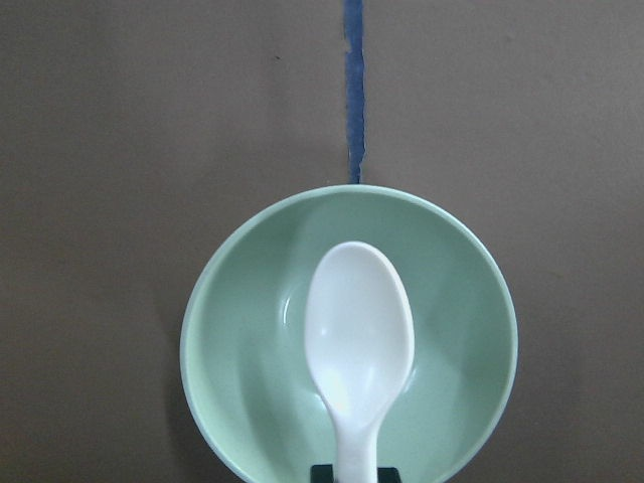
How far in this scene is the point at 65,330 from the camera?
0.753 feet

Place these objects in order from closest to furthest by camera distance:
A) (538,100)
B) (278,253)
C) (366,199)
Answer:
(366,199), (278,253), (538,100)

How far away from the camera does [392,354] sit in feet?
0.512

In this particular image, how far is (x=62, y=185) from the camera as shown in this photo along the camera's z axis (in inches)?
8.76

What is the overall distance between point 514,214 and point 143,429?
21.8 cm

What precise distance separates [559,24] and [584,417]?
0.676 ft

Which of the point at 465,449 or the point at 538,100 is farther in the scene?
the point at 538,100

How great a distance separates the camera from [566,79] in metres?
0.235

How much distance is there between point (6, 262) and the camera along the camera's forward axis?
224 millimetres

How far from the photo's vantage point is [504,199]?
23.9 cm

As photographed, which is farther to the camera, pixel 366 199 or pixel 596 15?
pixel 596 15

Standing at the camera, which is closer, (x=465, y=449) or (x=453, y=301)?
(x=465, y=449)

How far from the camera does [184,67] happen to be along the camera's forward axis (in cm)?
22.1

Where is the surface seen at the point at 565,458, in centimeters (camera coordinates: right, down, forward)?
(13.3, 11.8, 25.6)

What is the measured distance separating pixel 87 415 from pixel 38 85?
16.2 centimetres

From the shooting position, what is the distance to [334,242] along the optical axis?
8.55 inches

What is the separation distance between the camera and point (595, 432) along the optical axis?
256 mm

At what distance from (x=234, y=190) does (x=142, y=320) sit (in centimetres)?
7.9

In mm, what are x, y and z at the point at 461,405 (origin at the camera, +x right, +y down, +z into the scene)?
(61, 71, 206)

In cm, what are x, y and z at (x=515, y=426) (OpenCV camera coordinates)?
(10.4, 9.8, 25.2)

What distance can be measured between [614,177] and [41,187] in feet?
0.936

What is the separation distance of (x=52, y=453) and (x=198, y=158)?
0.166m

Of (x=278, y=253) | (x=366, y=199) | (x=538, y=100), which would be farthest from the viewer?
(x=538, y=100)
